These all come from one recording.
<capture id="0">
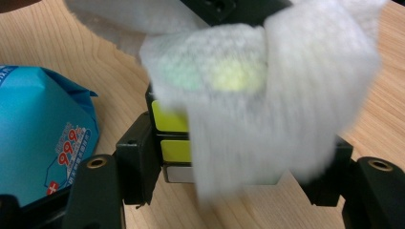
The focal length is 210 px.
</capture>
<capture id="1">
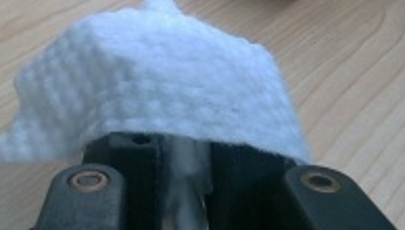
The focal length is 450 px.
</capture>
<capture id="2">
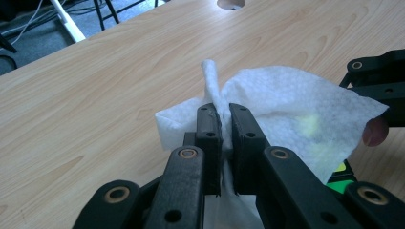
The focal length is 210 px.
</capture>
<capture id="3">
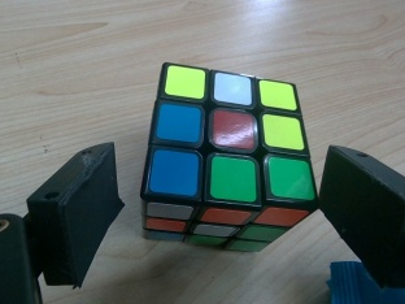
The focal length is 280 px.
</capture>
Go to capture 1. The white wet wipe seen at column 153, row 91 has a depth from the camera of 8.7 cm.
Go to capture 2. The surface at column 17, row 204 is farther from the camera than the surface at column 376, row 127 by 5.6 cm.
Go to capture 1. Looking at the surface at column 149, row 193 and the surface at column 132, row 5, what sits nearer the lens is the surface at column 149, row 193.
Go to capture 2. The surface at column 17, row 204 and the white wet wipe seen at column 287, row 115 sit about 23.7 cm from each other.
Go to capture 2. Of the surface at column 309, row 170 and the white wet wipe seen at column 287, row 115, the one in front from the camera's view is the surface at column 309, row 170.
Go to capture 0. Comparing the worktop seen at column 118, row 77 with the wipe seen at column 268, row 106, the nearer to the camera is the wipe.
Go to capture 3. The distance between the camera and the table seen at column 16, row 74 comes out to 16.5 cm.
